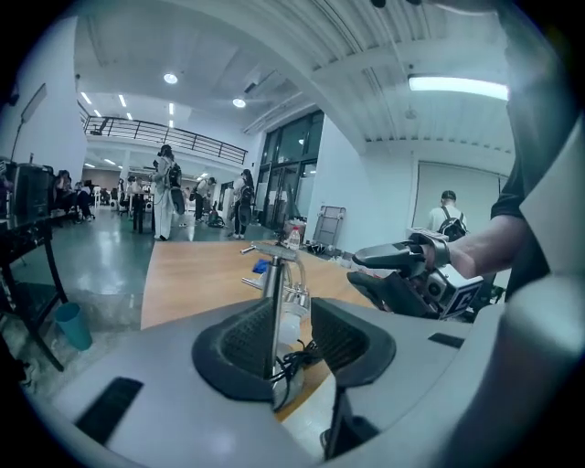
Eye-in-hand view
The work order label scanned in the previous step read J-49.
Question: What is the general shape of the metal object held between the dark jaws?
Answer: It is shaped like a letter T, with a long shaft and a crosspiece at the top.

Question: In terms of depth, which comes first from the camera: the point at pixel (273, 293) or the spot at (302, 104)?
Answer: The point at pixel (273, 293)

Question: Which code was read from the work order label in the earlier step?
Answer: The work order label read J-49.

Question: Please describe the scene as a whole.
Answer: The scene is a spacious indoor hall with white walls, a glossy floor, bright ceiling lights and a railing along an upper level. In the foreground, dark gripper jaws are positioned around a metal object near a wooden surface, and a person's arm with a gripping device is visible on the right. Several people are standing or sitting in the background.

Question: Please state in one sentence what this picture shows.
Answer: The picture is a wide-angle view from a gripper holding a metal object above a wooden surface, with several people in a large indoor hall behind it.

